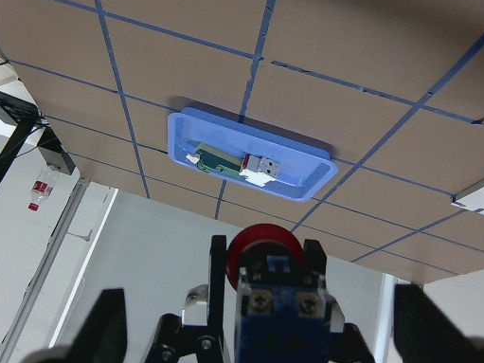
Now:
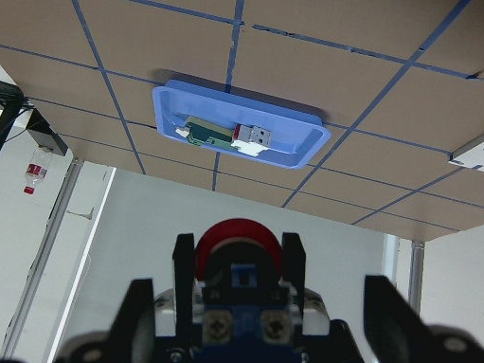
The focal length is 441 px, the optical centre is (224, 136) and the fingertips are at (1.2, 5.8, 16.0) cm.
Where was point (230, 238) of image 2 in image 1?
[260, 239]
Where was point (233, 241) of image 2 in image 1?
[263, 242]
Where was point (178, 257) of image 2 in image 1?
[214, 254]
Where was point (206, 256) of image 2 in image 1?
[237, 254]
